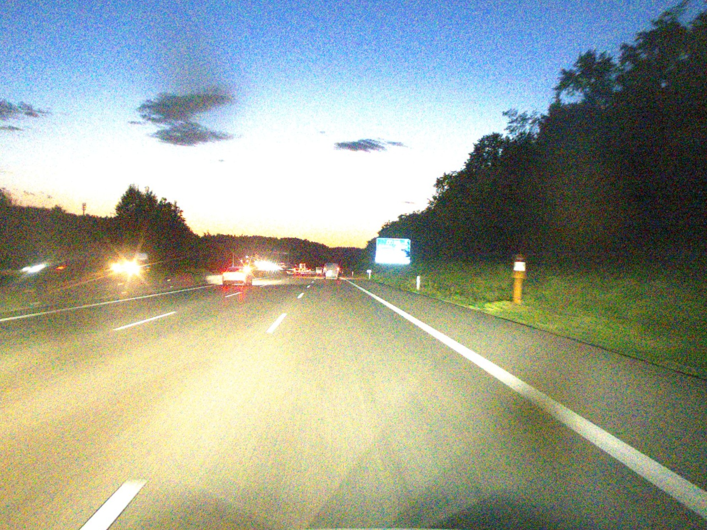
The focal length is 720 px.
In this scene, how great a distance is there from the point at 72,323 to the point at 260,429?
12793 mm

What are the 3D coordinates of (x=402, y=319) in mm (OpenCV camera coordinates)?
(1423, 1500, 20922)

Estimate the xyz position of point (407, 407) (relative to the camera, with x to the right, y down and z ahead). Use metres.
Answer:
(0.58, 1.46, 7.76)

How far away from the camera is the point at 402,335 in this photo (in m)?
16.0

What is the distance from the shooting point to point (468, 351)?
1319cm

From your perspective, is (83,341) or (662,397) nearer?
(662,397)

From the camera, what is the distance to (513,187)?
157ft

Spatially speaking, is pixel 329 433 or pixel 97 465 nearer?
pixel 97 465

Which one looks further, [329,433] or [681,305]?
[681,305]

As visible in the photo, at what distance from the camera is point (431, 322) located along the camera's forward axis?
1974 cm

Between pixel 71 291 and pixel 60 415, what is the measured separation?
21982mm

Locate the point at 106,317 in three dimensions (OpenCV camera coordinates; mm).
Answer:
(-6877, 1404, 20024)

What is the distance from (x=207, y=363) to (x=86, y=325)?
7433 mm

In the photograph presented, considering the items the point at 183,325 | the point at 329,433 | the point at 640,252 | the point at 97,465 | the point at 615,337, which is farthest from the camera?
the point at 640,252

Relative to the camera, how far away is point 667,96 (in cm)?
5827

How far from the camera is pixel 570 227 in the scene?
33890 millimetres

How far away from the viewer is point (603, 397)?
8.70 meters

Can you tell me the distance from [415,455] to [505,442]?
0.97 m

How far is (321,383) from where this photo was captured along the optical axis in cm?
932

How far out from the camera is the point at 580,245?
34.4m

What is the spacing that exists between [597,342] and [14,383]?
11.4m

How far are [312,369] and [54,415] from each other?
410cm

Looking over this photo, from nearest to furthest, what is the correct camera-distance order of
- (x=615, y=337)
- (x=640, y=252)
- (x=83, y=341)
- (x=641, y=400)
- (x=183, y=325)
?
(x=641, y=400) < (x=83, y=341) < (x=615, y=337) < (x=183, y=325) < (x=640, y=252)
